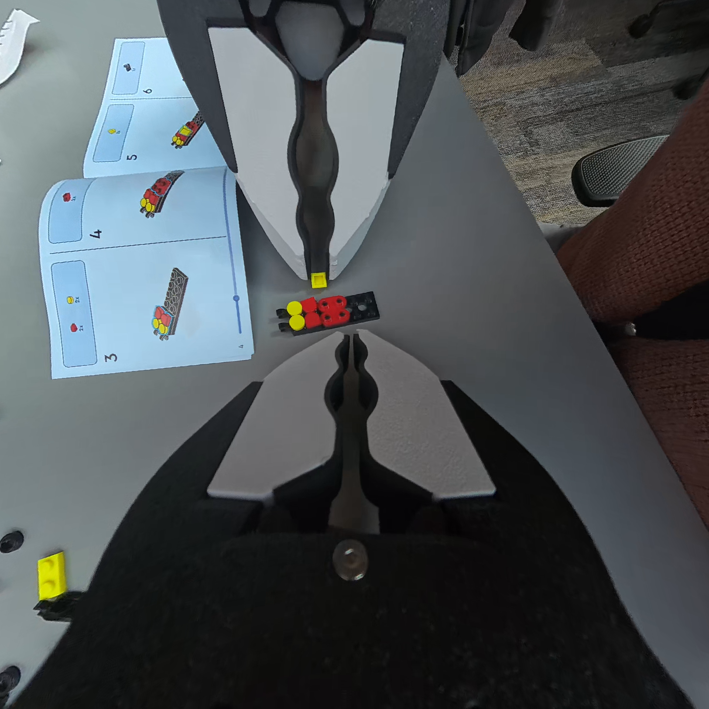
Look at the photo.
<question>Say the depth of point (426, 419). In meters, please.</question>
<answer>The camera is 0.081 m from point (426, 419).</answer>
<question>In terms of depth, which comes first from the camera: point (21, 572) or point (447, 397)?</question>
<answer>Looks like point (447, 397).</answer>
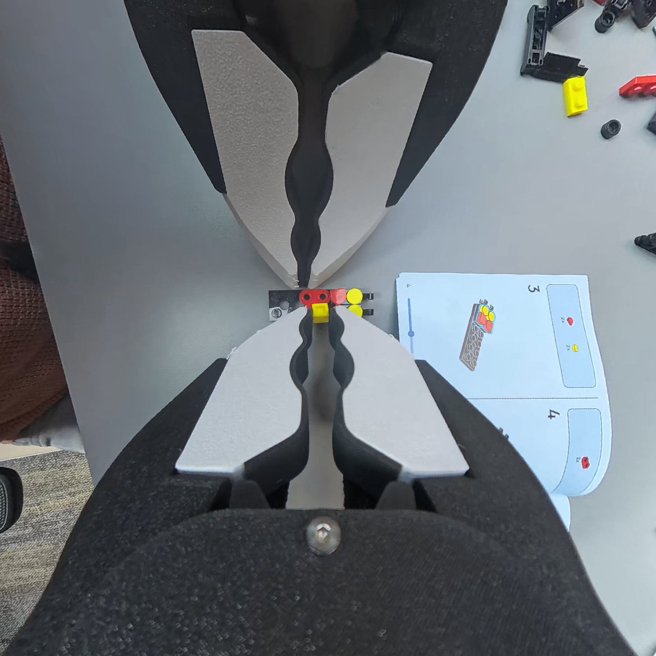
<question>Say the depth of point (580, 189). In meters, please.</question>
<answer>The camera is 0.157 m from point (580, 189).</answer>
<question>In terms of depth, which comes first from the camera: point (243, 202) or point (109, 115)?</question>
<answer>Looks like point (243, 202).</answer>
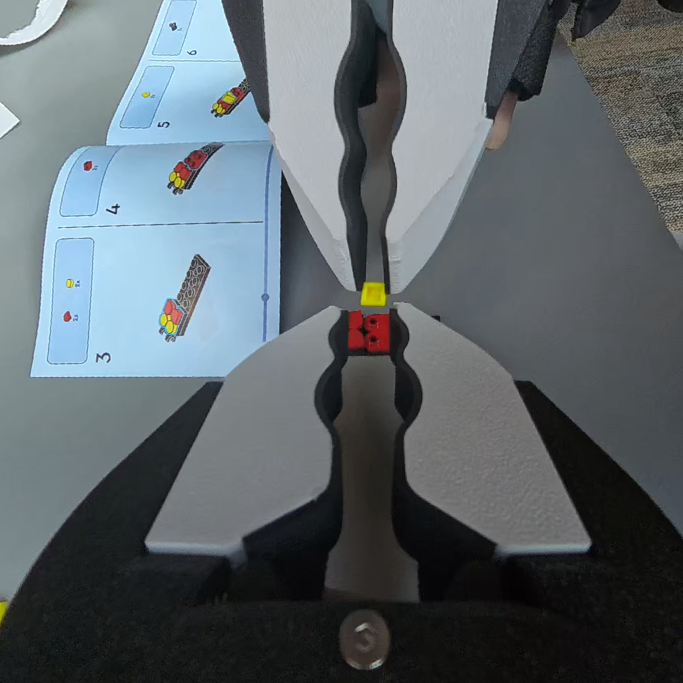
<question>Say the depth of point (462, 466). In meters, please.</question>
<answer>The camera is 0.074 m from point (462, 466).</answer>
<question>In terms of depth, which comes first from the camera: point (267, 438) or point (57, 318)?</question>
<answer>Looks like point (267, 438).</answer>
